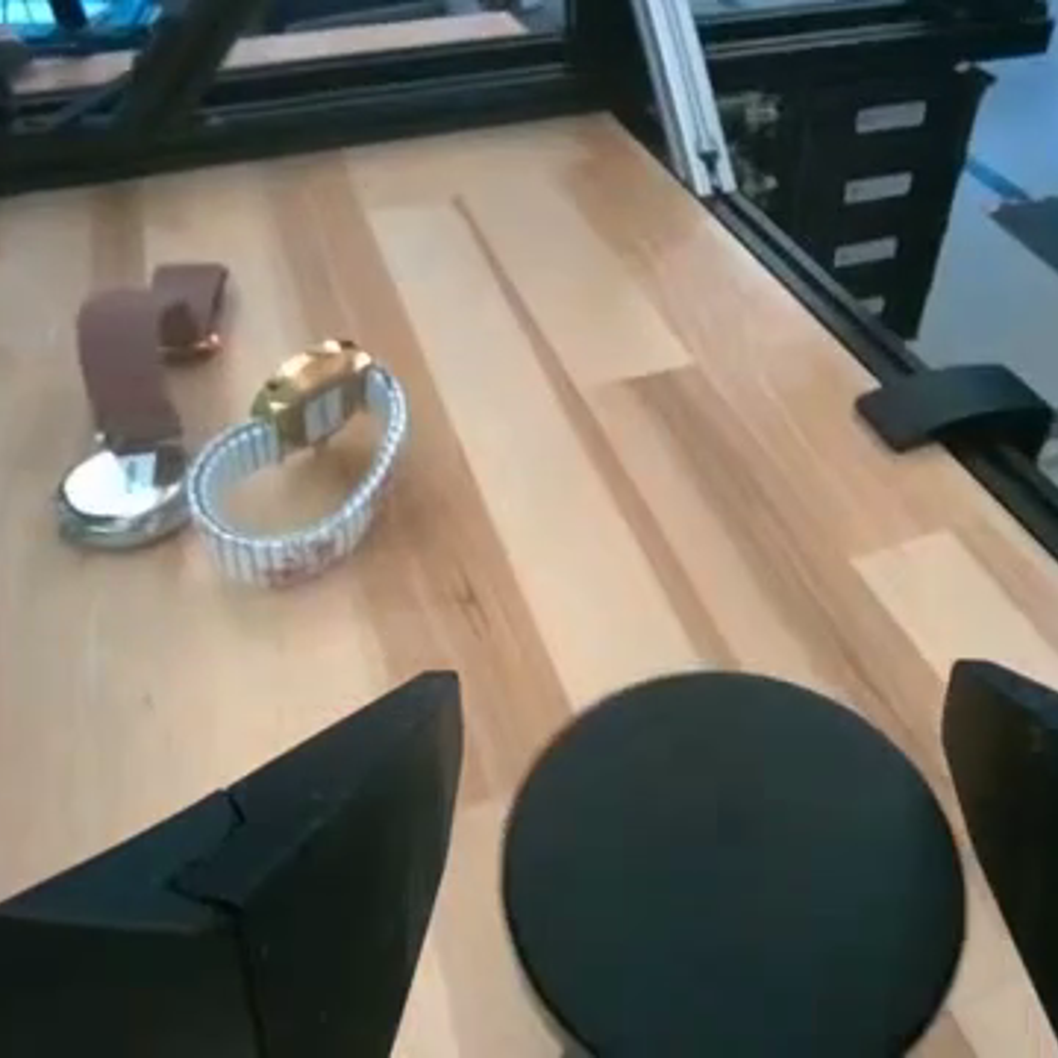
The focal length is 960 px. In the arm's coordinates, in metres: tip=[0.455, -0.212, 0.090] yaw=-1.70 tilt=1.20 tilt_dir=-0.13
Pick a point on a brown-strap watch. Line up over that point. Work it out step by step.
Brown-strap watch: pixel (139, 442)
Going straight down, the gripper lands at: (689, 1044)
Offset right in the picture ≈ -0.155 m
Offset up in the picture ≈ 0.157 m
Picture right, in the arm's axes = (cos(yaw), sin(yaw)) = (cos(-1.70), sin(-1.70)) = (-0.129, -0.992)
Picture up, in the arm's axes = (-sin(yaw), cos(yaw)) = (0.992, -0.129)
Move = offset right * picture right + offset up * picture up = -0.155 * (-0.129, -0.992) + 0.157 * (0.992, -0.129) = (0.176, 0.134) m
Target = tip + move = (0.455, -0.212) + (0.176, 0.134) = (0.631, -0.078) m
Length of the move = sqrt(0.176^2 + 0.134^2) = 0.221 m
Lined up already (within 0.02 m)? 0.221 >= 0.02, so no
